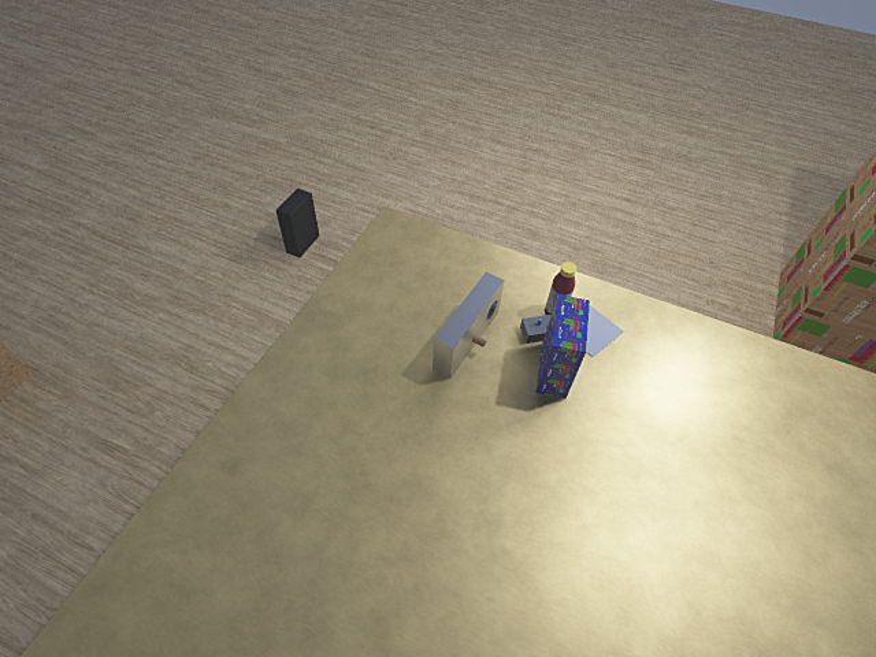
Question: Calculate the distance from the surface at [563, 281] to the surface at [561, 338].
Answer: 183 mm

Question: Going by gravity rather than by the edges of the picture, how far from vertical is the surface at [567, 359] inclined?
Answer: 0 deg

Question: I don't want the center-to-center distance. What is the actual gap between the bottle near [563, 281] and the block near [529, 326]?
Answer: 13 mm

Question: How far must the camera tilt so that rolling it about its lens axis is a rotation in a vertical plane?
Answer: 53 deg

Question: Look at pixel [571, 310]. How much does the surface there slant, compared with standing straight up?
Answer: 90 deg

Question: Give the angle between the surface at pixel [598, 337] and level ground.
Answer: 0 deg

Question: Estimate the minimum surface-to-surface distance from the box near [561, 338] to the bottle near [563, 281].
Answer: 70 mm

